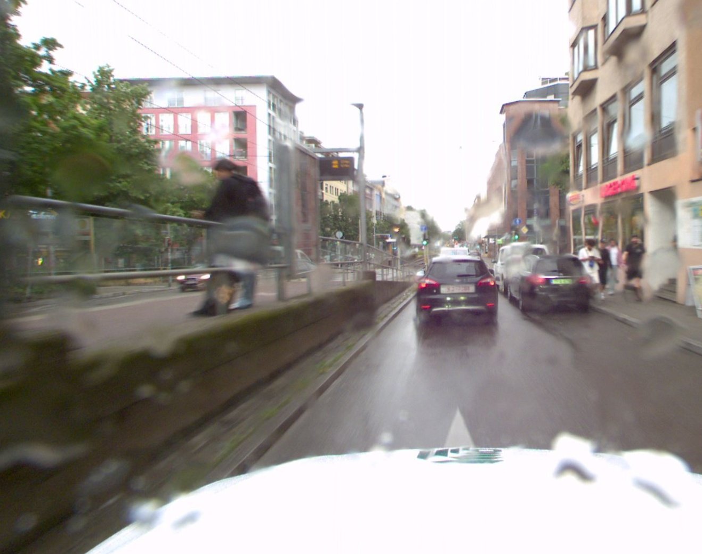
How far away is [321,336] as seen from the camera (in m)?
8.33

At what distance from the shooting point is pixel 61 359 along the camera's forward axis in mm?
3040

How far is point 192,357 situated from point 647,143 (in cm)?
1378

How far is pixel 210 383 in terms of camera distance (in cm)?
488

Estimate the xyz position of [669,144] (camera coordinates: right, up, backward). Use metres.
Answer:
(8.31, 3.42, -12.01)

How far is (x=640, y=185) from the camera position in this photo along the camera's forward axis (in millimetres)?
13855

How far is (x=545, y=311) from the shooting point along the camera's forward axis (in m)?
12.4

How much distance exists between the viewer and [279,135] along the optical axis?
23.4 feet

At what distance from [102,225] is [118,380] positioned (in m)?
36.1

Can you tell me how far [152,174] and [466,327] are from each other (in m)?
33.8

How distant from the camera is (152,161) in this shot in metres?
37.7

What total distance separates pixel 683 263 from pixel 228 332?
1104 centimetres

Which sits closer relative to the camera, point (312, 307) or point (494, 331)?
point (312, 307)

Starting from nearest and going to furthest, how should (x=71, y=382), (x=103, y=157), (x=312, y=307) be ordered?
(x=71, y=382) → (x=312, y=307) → (x=103, y=157)

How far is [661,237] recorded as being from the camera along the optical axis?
43.7 feet

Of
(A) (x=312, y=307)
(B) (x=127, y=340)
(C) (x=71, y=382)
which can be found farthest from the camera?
(A) (x=312, y=307)

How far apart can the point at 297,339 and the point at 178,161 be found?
5828 cm

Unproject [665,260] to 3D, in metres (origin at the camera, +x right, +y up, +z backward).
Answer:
(9.02, 0.43, -13.35)

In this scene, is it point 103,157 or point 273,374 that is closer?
point 273,374

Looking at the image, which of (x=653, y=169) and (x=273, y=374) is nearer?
(x=273, y=374)

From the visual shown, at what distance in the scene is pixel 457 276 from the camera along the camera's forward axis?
1043cm

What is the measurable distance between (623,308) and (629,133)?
6.74 metres

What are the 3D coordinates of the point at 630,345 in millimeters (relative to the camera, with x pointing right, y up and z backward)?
(4524, -1111, -7693)
